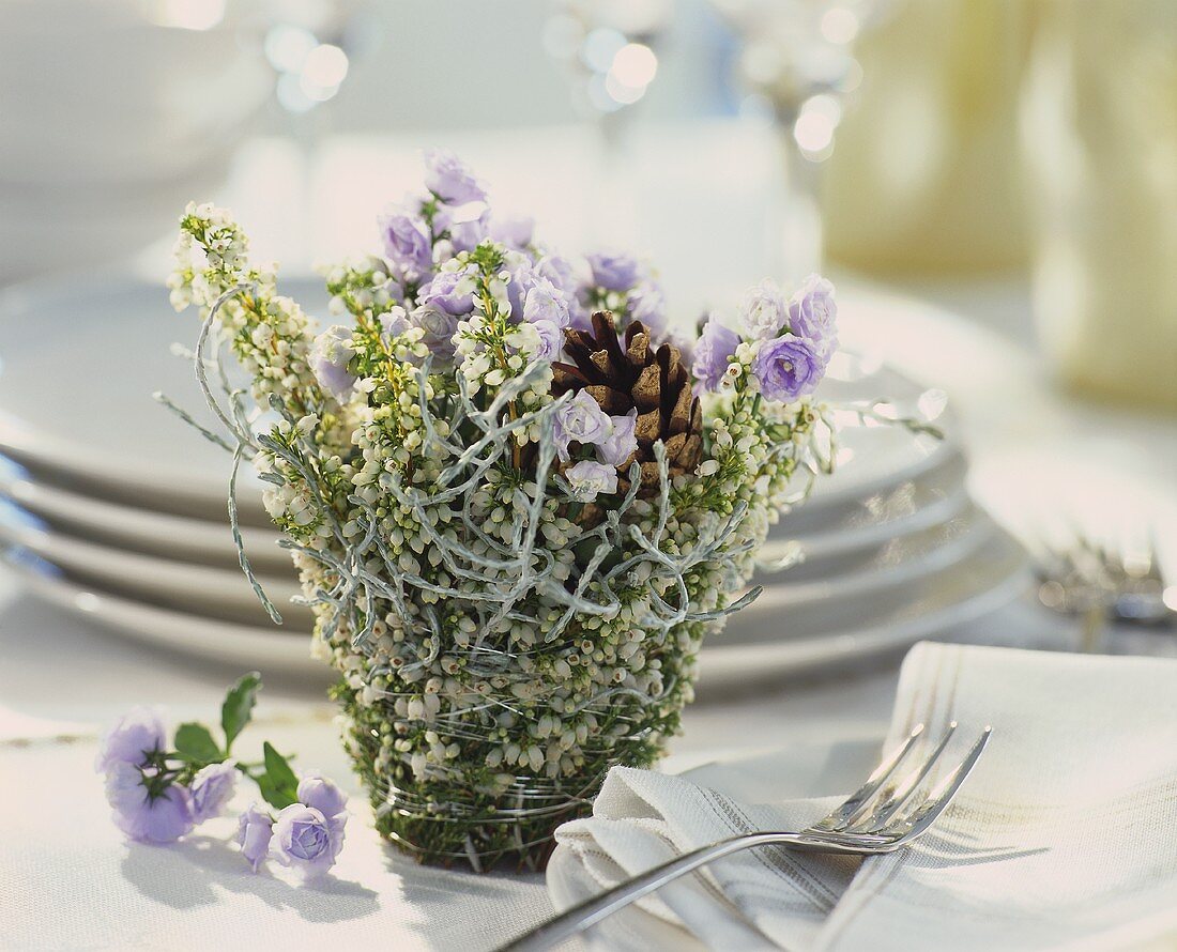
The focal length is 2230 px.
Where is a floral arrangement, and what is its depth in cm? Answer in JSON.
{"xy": [504, 493], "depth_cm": 47.3}
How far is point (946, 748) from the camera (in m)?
0.53
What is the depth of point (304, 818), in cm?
50.3
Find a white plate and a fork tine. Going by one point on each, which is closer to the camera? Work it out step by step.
White plate: at (857, 630), depth ≈ 61.7 cm
Fork tine: at (869, 786), depth ≈ 51.3 cm
Compare the depths: 51.3 < 61.7
Answer: fork tine
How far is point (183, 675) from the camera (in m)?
0.62
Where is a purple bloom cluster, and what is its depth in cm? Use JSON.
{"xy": [210, 787], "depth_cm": 52.8}
